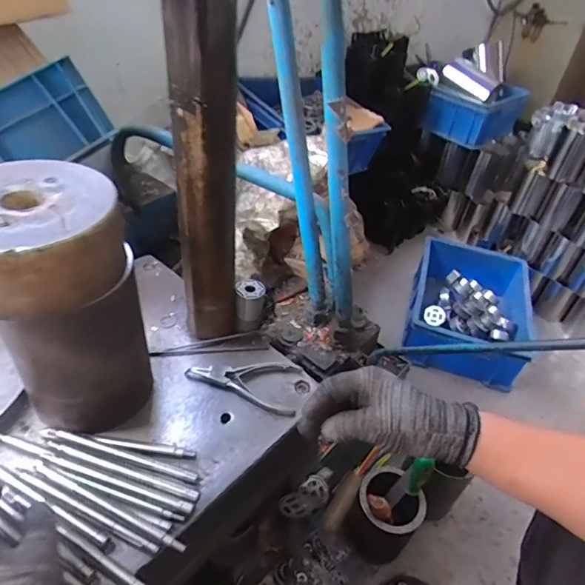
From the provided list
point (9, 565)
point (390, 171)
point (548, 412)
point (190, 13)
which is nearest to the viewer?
point (9, 565)

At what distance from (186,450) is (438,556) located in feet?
2.031

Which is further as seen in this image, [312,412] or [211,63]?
[312,412]

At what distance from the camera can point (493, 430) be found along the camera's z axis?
42.6 cm

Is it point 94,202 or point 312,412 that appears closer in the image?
point 94,202

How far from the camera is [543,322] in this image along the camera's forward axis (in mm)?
1399

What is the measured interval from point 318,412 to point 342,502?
49.5 cm

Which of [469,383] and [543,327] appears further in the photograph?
[543,327]

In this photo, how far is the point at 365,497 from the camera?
30.57 inches

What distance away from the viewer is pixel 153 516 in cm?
44.0

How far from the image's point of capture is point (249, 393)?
55.7 centimetres

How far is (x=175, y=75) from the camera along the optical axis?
0.413 meters

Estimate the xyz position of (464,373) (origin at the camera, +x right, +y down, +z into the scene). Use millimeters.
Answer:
(445, 210, 1205)

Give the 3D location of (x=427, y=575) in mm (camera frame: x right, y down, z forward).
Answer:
(241, 505, 830)

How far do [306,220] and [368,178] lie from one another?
883mm

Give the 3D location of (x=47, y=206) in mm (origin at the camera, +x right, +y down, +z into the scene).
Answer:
(-202, -71, 383)

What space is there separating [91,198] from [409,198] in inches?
53.80

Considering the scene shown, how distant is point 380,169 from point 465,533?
3.425 ft

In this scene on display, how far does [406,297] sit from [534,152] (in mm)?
812

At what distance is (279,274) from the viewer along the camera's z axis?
880mm

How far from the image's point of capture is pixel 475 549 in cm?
88.3

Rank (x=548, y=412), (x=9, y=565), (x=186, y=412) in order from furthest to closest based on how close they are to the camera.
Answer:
1. (x=548, y=412)
2. (x=186, y=412)
3. (x=9, y=565)

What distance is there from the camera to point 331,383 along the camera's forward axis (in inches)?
18.41
